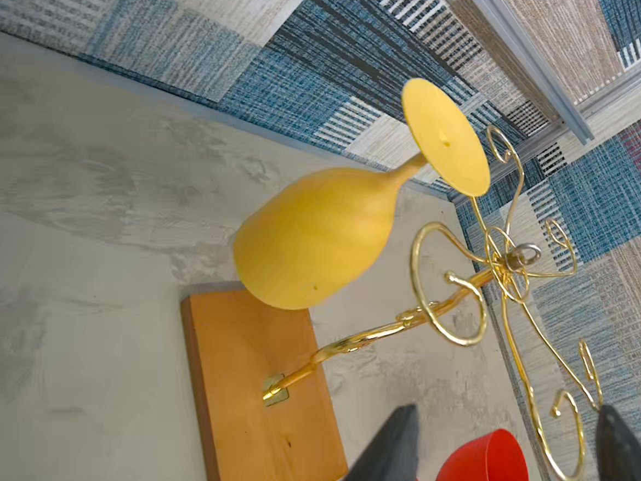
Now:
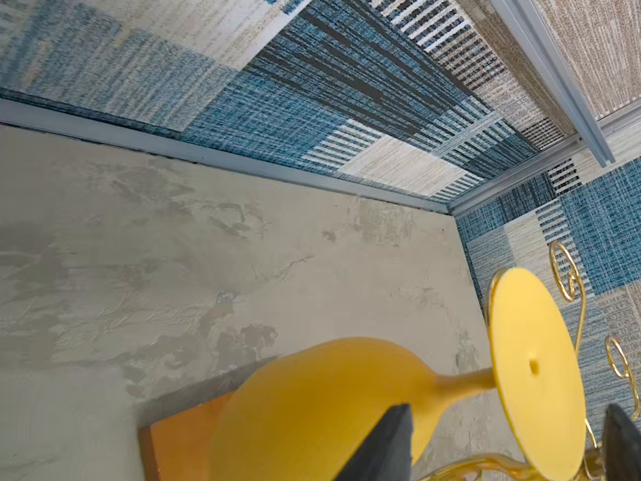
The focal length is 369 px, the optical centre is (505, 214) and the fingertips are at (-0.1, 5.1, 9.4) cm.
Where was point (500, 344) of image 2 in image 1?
[419, 128]
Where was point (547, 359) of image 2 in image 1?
[456, 142]
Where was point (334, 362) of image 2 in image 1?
[318, 175]
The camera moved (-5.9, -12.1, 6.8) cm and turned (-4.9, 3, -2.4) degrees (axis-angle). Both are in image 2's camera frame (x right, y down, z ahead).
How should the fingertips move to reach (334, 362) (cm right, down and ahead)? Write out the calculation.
Match in image 1: (318, 175)
Lens distortion: small
Corrected for the turn = (318, 175) rotated by (4.9, -3, 2.4) degrees = (293, 133)
Disparity in y = 133 - 362 = -229 px
Pixels from centre = 133 - 214 = -81 px
Depth = (focal length · move down - pixels from centre · move ahead) / disparity = (369 · (-12.1) - (-81) · 6.8) / (-229) = (-4464.9 - (-550.8)) / (-229) = -3914.1 / (-229) = 17.1 cm
Right of the camera ≈ -7.9 cm
Down from the camera ≈ 6.5 cm
Offset = (right, down, depth) - fingertips = (-7.9, 6.5, 17.1) - (-0.1, 5.1, 9.4) = (-7.8, 1.4, 7.7) cm
If I closed now, would that point be between the fingertips? no
